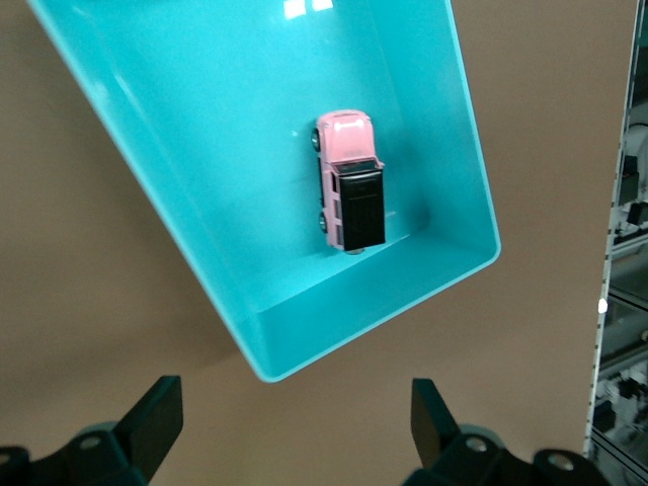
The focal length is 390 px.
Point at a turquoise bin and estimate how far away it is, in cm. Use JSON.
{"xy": [458, 152], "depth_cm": 33.3}
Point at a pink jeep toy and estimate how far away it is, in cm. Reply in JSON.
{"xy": [346, 181], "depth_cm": 34.0}
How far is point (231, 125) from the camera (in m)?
0.344
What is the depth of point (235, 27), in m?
0.323
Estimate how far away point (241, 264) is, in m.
0.386
